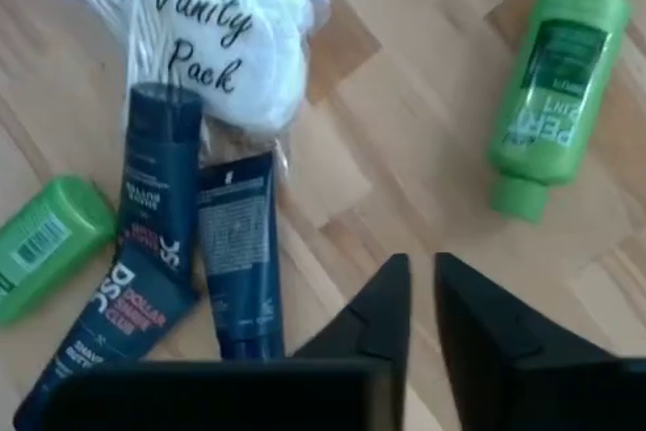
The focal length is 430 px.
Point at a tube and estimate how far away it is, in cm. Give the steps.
Pixel: (239, 242)
Opposite edges: (204, 260), (277, 255)
Span in the image = √((277 − 204)² + (260 − 255)²) = 73 px
Physical span ≈ 3.5 cm
Depth = focal length × physical span / span in the image = 430 × 3.5 / 73 = 20.6 cm
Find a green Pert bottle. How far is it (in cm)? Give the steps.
Pixel: (571, 42)
Opposite edges: (510, 85), (597, 114)
Span in the image = √((597 − 510)² + (114 − 85)²) = 92 px
Physical span ≈ 3.7 cm
Depth = focal length × physical span / span in the image = 430 × 3.7 / 92 = 17.3 cm
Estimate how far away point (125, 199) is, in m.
0.196
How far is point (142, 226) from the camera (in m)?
0.198
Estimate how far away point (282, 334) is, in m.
0.199
